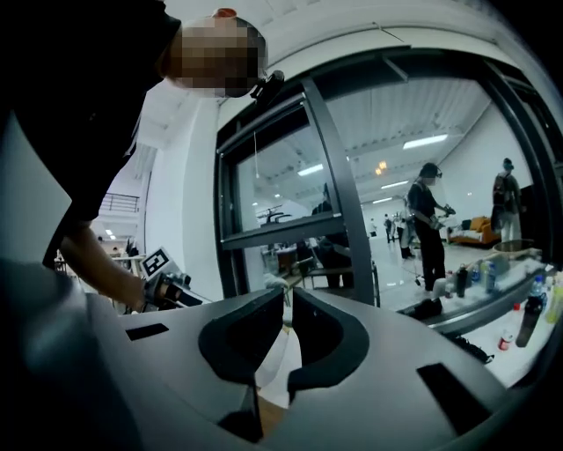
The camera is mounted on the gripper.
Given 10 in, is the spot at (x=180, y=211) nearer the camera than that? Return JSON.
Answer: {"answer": false}
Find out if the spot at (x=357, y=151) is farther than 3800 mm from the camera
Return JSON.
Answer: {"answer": false}
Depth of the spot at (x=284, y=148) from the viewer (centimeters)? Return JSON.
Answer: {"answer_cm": 92}
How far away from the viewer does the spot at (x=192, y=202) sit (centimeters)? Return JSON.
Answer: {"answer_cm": 84}
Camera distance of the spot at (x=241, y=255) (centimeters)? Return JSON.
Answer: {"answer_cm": 111}
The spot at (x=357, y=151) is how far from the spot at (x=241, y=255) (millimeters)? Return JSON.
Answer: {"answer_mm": 3349}
